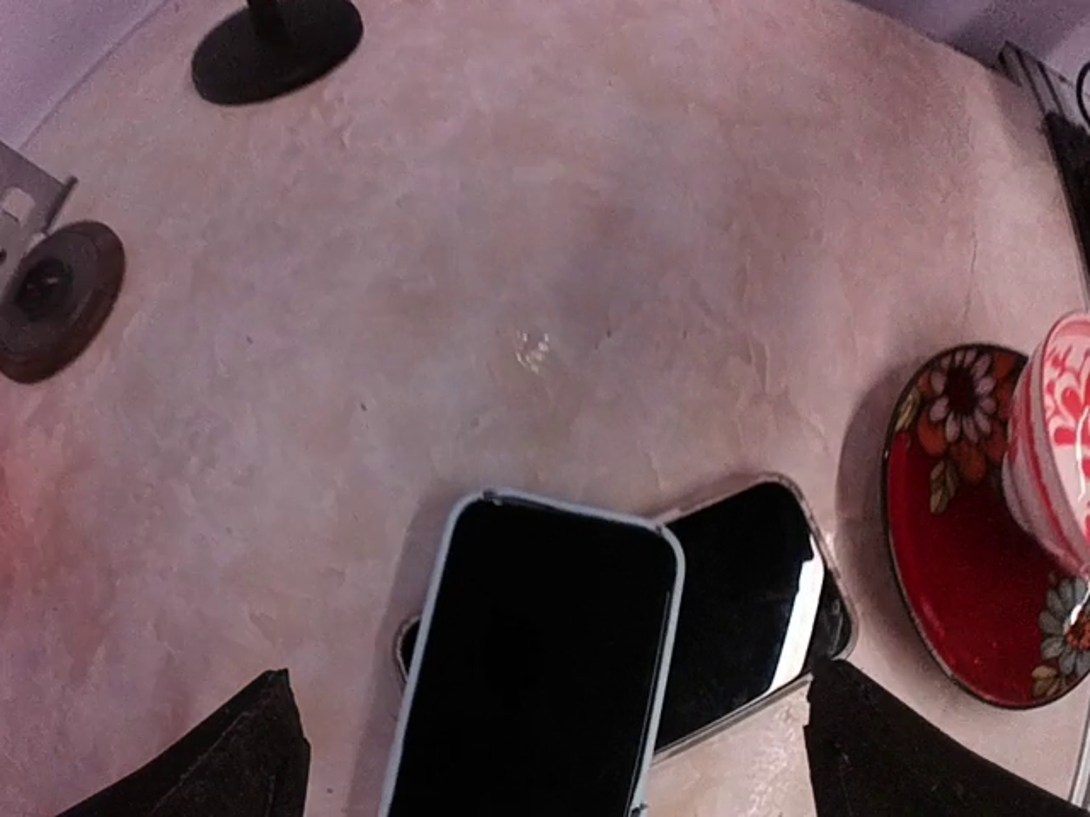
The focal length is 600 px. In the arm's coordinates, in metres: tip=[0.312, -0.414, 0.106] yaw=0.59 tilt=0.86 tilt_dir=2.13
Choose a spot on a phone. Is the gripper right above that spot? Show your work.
Phone: at (767, 611)
Going straight down, the gripper lands at: (546, 684)
Offset right in the image ≈ 0.075 m
Offset up in the image ≈ 0.019 m
Image right, in the arm's axes = (cos(yaw), sin(yaw)) = (cos(0.59), sin(0.59)) = (0.831, 0.556)
Image up, in the arm's axes = (-sin(yaw), cos(yaw)) = (-0.556, 0.831)
Move = offset right × image right + offset up × image up = 0.075 × (0.831, 0.556) + 0.019 × (-0.556, 0.831) = (0.052, 0.057) m
Goal = tip + move = (0.312, -0.414) + (0.052, 0.057) = (0.364, -0.357) m
Distance to move = √(0.052² + 0.057²) = 0.077 m
Lined up (within 0.02 m)? 0.077 ≥ 0.02, so no
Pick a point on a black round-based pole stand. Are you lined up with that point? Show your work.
Black round-based pole stand: at (269, 50)
Going straight down, the gripper lands at: (546, 684)
Offset right in the image ≈ -0.159 m
Offset up in the image ≈ 0.325 m
Image right, in the arm's axes = (cos(yaw), sin(yaw)) = (cos(0.59), sin(0.59)) = (0.831, 0.556)
Image up, in the arm's axes = (-sin(yaw), cos(yaw)) = (-0.556, 0.831)
Move = offset right × image right + offset up × image up = -0.159 × (0.831, 0.556) + 0.325 × (-0.556, 0.831) = (-0.313, 0.182) m
Goal = tip + move = (0.312, -0.414) + (-0.313, 0.182) = (-0.001, -0.232) m
Distance to move = √((-0.313)² + 0.182²) = 0.362 m
Lined up (within 0.02 m)? 0.362 ≥ 0.02, so no
